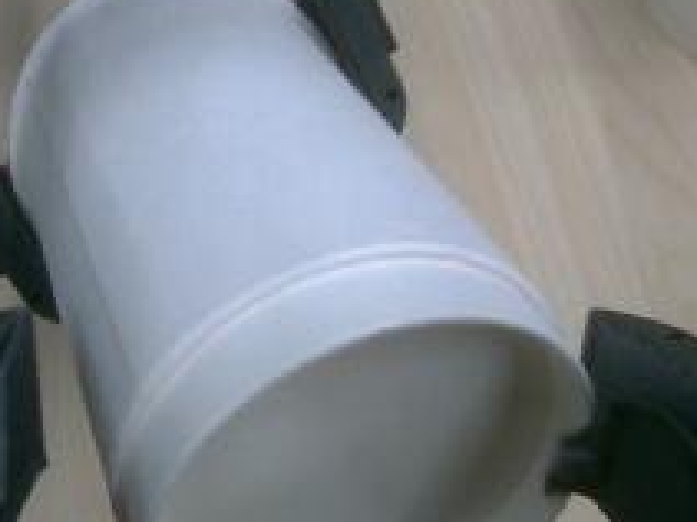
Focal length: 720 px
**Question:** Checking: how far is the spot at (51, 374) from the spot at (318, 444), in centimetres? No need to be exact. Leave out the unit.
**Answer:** 14

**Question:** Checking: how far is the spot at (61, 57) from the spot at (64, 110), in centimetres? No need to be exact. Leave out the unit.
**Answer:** 1

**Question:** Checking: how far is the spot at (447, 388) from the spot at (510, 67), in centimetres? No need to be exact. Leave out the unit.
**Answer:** 23

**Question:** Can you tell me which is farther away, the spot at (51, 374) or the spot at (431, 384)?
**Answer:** spot at (51, 374)

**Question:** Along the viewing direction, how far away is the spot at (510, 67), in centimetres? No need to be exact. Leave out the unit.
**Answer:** 29

